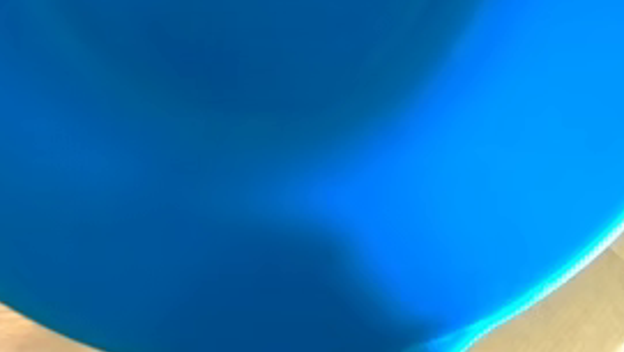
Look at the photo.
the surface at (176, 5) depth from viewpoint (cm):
10.0
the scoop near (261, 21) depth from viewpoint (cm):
10.2
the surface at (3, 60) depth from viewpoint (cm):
8.5
